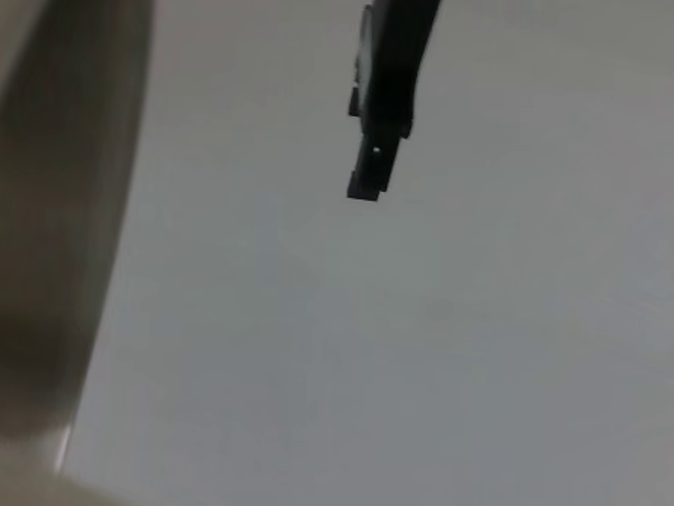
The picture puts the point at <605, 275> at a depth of seven hundred sixteen millimetres.
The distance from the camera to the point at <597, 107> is seven hundred ninety-two millimetres.
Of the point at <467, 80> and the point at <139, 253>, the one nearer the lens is the point at <139, 253>.
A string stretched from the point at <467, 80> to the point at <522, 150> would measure seventy-seven millimetres.
